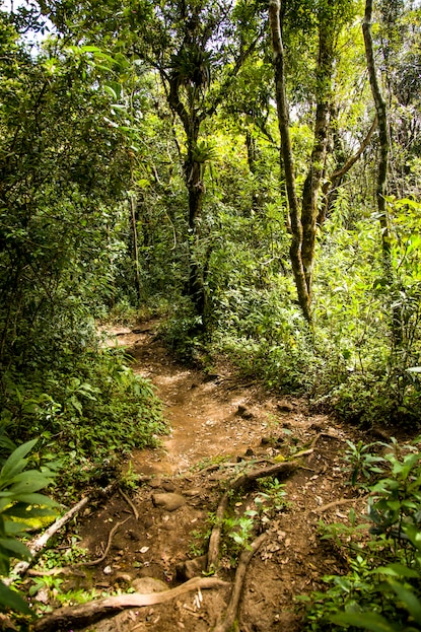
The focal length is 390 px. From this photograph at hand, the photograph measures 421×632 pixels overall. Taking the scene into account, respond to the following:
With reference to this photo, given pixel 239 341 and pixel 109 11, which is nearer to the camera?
pixel 109 11

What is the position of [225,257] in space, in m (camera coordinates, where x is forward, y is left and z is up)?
(9.50, -0.38, 1.45)

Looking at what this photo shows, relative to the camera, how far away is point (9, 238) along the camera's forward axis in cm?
440

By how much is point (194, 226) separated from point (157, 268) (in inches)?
278

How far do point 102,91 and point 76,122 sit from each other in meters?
0.55

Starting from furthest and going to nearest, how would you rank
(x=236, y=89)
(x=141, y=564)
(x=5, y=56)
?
(x=236, y=89) > (x=5, y=56) > (x=141, y=564)

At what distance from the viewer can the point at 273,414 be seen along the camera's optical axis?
6178 millimetres

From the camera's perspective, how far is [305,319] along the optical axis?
747 centimetres

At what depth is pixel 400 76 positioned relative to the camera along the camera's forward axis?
14.4 meters

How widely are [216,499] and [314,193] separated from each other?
23.5 ft

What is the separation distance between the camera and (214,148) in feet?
30.8

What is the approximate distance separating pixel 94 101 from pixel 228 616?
15.3 ft

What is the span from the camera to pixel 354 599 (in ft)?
7.36

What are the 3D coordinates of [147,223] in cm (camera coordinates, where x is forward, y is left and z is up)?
(1744, 285, 418)

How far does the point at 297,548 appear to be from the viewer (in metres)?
3.19

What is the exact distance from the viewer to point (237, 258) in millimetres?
9596

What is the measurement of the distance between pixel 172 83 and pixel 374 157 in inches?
431

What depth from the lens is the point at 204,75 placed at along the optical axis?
8601 millimetres

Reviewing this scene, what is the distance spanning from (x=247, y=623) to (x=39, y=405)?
3114 millimetres

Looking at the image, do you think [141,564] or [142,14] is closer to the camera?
[141,564]

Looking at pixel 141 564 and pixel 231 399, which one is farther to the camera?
pixel 231 399

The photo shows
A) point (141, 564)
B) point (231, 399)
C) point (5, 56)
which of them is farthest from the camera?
point (231, 399)

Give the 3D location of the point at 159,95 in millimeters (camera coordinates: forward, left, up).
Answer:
(11977, 1575, 6837)
